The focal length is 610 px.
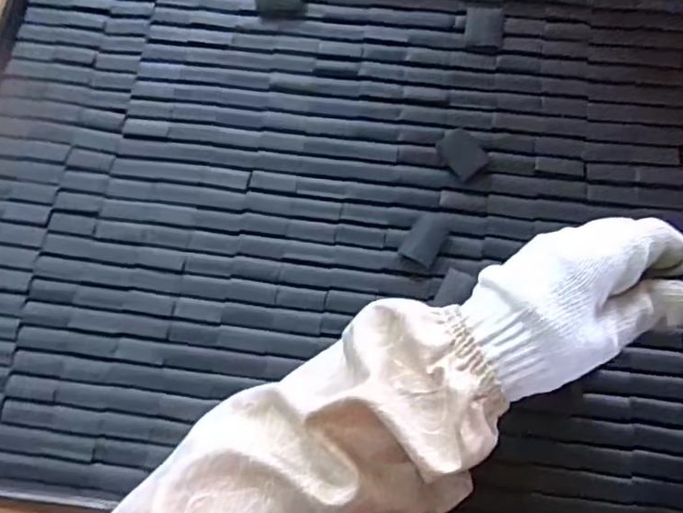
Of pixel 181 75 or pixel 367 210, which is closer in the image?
pixel 367 210

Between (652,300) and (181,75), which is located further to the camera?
(181,75)

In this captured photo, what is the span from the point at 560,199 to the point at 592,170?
1.16 inches

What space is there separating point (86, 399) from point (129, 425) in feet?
0.105

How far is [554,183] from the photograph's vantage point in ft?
1.276

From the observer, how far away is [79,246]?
419 mm

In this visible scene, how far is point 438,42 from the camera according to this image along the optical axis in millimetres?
431

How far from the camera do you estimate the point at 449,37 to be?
0.431 m

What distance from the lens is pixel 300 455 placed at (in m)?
0.297

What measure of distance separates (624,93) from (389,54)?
0.542 ft

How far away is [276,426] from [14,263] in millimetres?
219

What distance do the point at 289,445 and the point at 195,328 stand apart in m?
0.119

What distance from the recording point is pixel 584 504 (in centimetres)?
33.9

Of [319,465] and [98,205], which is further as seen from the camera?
[98,205]

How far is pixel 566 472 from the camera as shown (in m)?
0.343

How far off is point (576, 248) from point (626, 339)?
5.1cm

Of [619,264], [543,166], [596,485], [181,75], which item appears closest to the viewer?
[619,264]

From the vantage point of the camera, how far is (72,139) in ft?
1.438

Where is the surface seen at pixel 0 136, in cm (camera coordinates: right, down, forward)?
(-23.1, -8.2, 44.7)

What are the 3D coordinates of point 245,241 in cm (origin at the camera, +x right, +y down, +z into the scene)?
(-6.0, -0.9, 40.4)

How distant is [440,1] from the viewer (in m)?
0.438

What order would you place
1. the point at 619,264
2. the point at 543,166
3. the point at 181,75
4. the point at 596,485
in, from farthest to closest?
the point at 181,75
the point at 543,166
the point at 596,485
the point at 619,264

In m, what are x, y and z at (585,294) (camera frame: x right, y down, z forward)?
(0.116, 0.018, 0.275)
